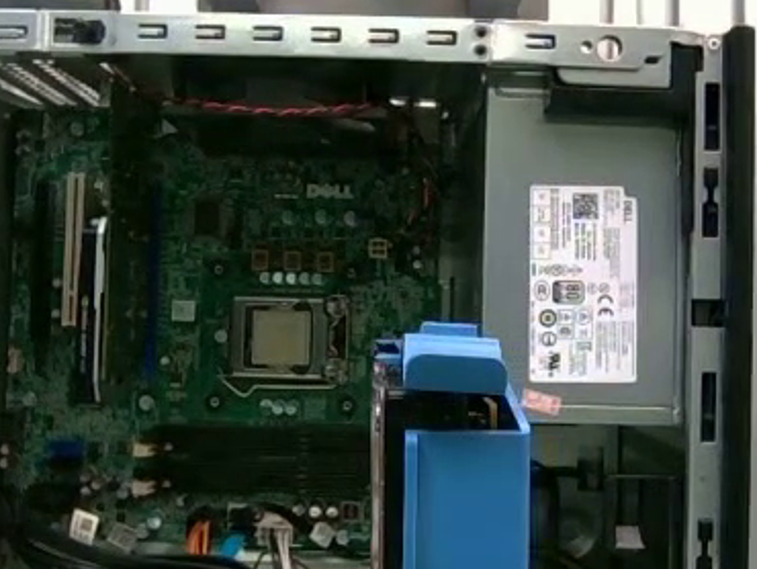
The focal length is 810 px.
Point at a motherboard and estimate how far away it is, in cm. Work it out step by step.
Pixel: (215, 267)
Endpoints: (12, 323), (376, 338)
Size in the image = √((376 − 12)² + (338 − 323)²) = 364 px
Actual size ≈ 20.6 cm
Distance from the camera = focal length × actual size ÷ size in the image = 810 × 20.6 ÷ 364 = 45.8 cm
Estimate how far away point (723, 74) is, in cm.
31.2
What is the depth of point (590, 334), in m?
0.32
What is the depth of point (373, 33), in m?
0.31
